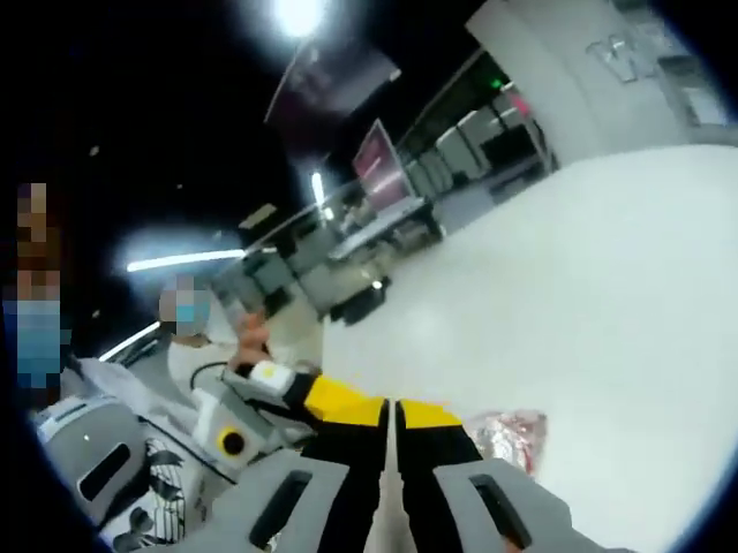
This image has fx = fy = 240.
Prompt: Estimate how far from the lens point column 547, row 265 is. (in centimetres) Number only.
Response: 26.8

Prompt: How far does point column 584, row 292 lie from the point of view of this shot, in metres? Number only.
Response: 0.185

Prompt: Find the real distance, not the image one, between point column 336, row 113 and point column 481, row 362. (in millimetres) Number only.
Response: 698

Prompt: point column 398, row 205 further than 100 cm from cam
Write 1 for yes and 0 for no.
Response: 0

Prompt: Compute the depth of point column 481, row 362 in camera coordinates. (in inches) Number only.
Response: 7.9

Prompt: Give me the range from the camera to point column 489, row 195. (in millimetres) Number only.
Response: 1969

